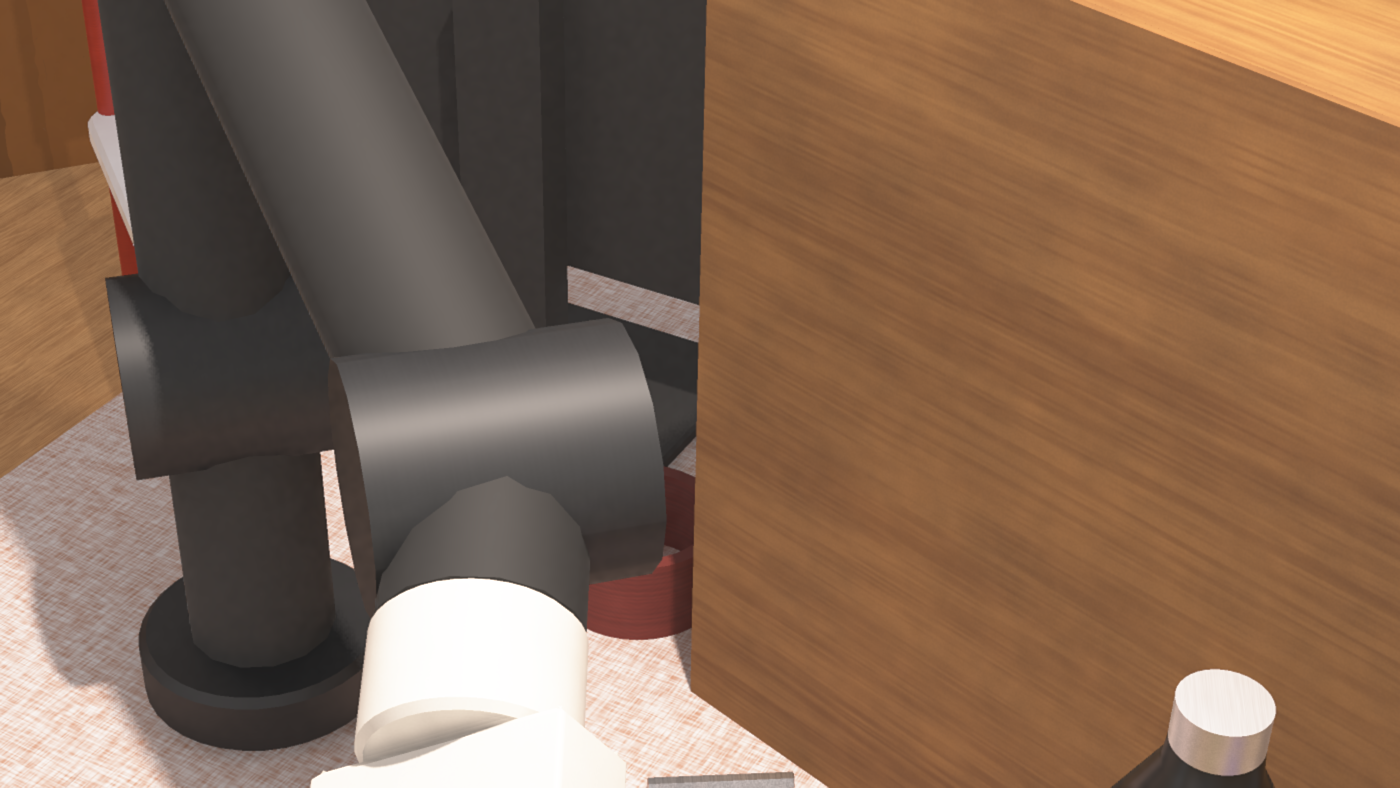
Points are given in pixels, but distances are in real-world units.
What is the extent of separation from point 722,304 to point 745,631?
17.8 cm

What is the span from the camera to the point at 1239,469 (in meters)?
0.808

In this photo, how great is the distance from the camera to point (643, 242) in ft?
4.104

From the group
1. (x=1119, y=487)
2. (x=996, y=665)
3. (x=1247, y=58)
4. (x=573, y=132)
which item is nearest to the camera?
(x=1247, y=58)

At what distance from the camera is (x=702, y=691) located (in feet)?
3.687

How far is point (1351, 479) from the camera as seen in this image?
0.773 metres

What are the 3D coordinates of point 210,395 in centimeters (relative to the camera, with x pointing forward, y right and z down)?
(98.4, -21.8, 0.1)

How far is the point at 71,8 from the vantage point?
3302mm

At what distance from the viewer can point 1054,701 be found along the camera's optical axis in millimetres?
932

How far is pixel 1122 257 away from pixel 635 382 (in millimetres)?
187

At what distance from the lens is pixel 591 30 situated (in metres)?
1.195

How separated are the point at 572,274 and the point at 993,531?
60.4cm

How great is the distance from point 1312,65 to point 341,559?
0.653m

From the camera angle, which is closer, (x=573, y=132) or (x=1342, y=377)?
(x=1342, y=377)

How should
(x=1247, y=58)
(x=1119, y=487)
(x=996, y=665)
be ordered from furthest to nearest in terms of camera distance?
(x=996, y=665) → (x=1119, y=487) → (x=1247, y=58)

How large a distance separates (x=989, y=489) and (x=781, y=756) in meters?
0.244

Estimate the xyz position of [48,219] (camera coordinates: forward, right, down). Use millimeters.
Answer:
(3301, -971, -260)

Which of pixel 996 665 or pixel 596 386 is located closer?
pixel 596 386

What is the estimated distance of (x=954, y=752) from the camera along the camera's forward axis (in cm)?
99.4

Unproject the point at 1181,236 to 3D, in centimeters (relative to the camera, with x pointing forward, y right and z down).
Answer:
(78.5, 17.1, -5.6)

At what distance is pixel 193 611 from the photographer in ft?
3.563

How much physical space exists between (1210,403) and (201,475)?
0.472 meters
